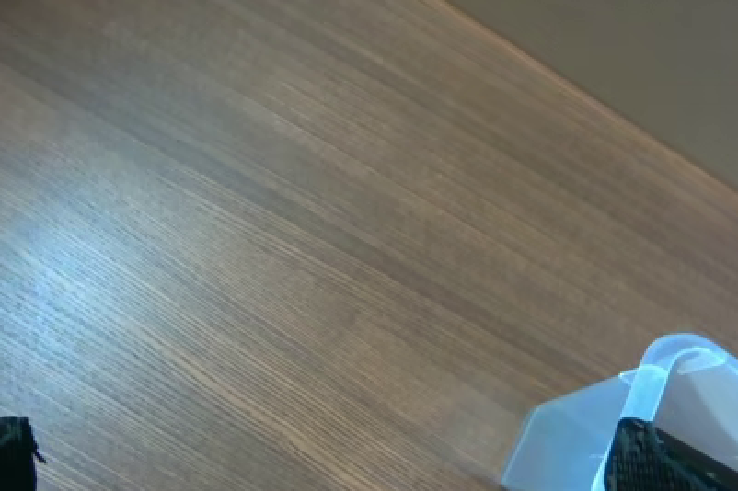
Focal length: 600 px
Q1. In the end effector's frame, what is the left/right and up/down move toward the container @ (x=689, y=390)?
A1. 7.4 inches right, 5.3 inches down

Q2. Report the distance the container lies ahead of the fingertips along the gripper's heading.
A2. 6.7 inches

